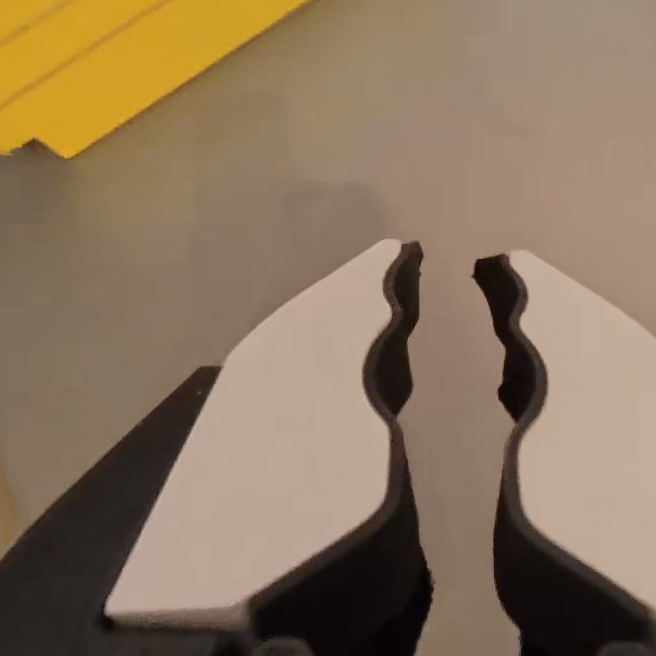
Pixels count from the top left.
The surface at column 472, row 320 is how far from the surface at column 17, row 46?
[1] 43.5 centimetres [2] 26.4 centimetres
2
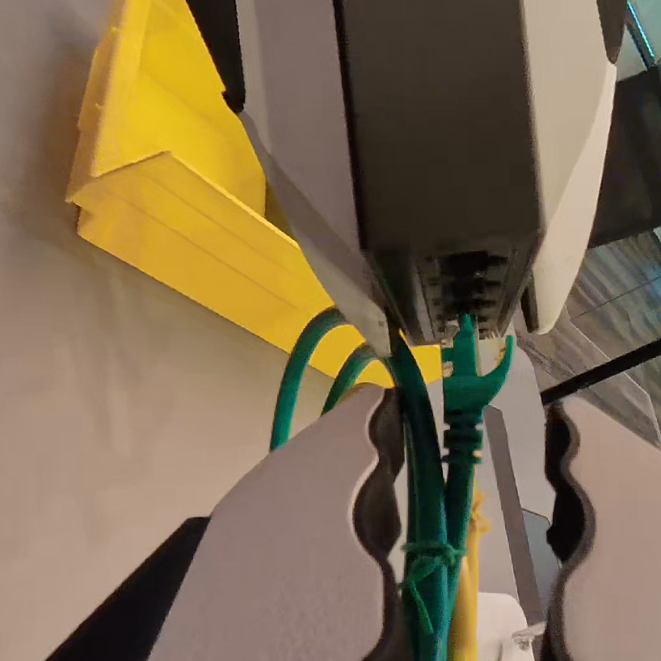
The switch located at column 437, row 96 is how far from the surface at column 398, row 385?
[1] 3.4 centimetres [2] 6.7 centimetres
2
